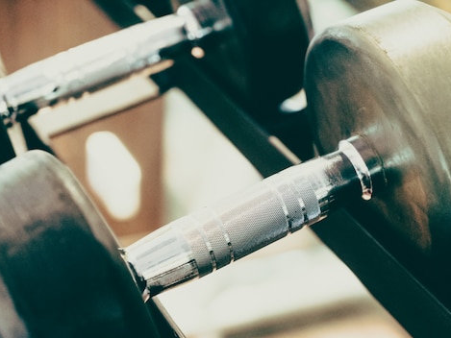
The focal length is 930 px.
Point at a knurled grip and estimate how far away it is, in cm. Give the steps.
Location: (240, 224)
Edge pixels: (137, 274), (352, 168)
Size in the image = sqrt((352 - 137)^2 + (274 - 168)^2) = 240 px
Physical size ≈ 12.5 cm
Depth = focal length * physical size / size in the image = 930 * 12.5 / 240 = 48.4 cm
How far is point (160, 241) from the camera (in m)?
0.472
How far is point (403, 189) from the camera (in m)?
0.486
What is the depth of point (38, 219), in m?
0.411
